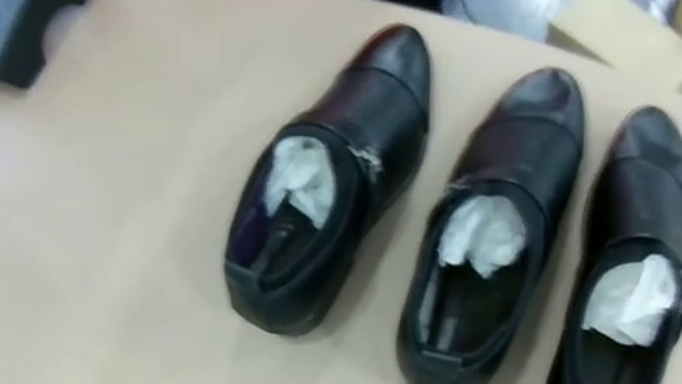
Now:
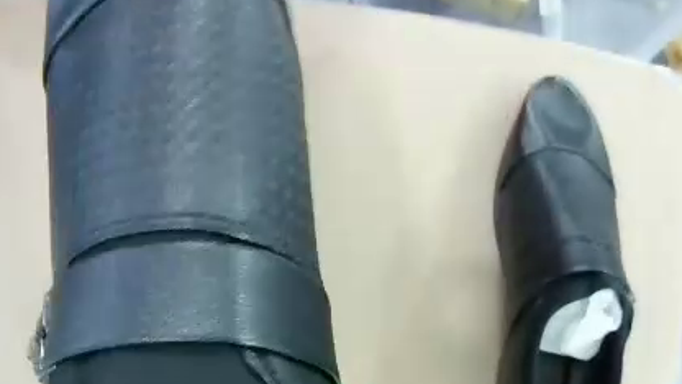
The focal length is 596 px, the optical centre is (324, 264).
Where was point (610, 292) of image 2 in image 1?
[666, 263]
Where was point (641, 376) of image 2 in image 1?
out of view
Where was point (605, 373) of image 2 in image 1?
[655, 356]
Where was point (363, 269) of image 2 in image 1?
hidden
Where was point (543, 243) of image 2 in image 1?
[614, 221]
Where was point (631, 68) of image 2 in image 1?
out of view
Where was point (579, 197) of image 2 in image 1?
[656, 197]
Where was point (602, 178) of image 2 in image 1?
out of view
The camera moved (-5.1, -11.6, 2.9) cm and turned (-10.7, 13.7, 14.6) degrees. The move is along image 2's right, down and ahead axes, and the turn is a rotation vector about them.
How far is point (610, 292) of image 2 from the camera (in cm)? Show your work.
In image 1: (666, 263)
Lens distortion: too large to triangulate
Depth by eye ≈ 30.2 cm
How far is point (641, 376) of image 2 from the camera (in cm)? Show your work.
In image 1: out of view, so can't triangulate
Depth by eye ≈ 39.0 cm
